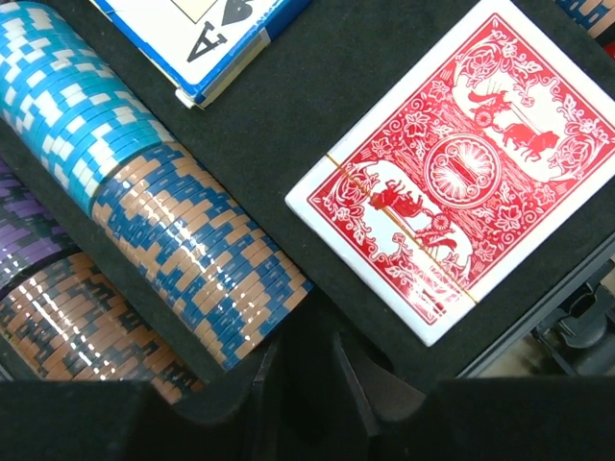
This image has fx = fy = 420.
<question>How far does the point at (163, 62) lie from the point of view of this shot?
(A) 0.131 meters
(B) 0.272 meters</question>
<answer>A</answer>
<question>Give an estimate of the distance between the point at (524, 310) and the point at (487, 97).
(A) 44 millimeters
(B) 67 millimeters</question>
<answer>B</answer>
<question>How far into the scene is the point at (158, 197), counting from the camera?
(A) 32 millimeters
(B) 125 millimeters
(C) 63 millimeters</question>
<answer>B</answer>
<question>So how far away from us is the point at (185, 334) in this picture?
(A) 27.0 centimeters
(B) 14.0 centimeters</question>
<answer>B</answer>
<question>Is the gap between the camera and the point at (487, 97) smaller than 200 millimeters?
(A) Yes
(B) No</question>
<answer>A</answer>
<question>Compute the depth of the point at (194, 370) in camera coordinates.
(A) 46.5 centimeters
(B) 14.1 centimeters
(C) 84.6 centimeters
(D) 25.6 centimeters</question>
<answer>B</answer>
